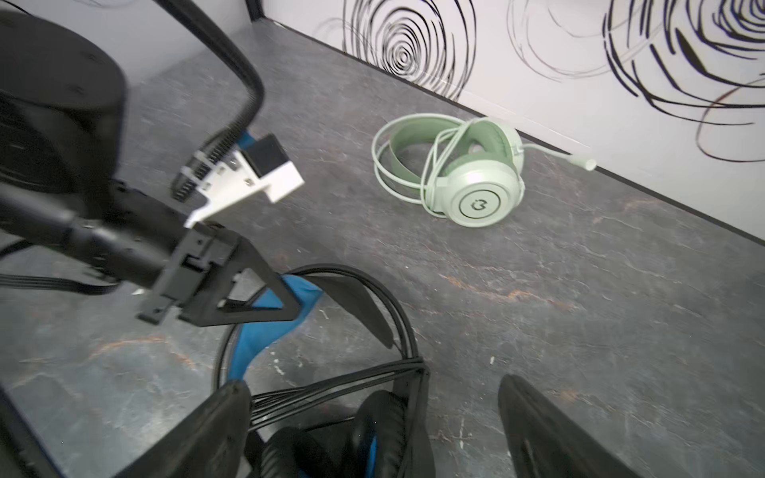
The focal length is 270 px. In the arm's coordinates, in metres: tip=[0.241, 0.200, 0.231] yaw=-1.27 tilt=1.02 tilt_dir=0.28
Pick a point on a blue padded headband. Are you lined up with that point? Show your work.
Blue padded headband: at (265, 326)
Where the gripper would land if lowered vertically: (362, 407)
Gap right in the picture: about -0.088 m
Gap up in the picture: about 0.056 m
Picture right, in the arm's axes = (cos(yaw), sin(yaw)) = (cos(-1.27), sin(-1.27)) = (0.296, -0.955)
Picture up, in the arm's axes = (-sin(yaw), cos(yaw)) = (0.955, 0.296)
Move = gap right * picture right + gap up * picture up = -0.088 * (0.296, -0.955) + 0.056 * (0.955, 0.296) = (0.027, 0.101) m
New position = tip + move = (0.241, 0.200) + (0.027, 0.101) = (0.268, 0.301) m
Length of the move = sqrt(0.027^2 + 0.101^2) = 0.105 m
Lined up (within 0.02 m)? 0.105 >= 0.02, so no
